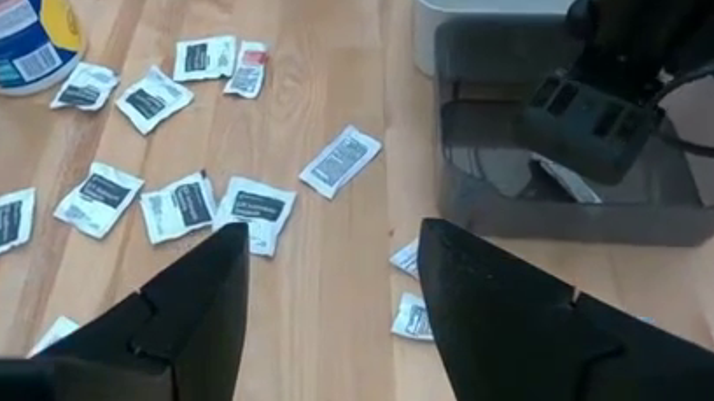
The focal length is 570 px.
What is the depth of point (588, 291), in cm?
35.6
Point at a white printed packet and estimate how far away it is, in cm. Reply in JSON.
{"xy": [258, 204], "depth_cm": 41.7}
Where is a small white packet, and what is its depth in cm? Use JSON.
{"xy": [350, 151], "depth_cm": 43.8}
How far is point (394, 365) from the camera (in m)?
0.34
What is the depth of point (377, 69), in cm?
48.8
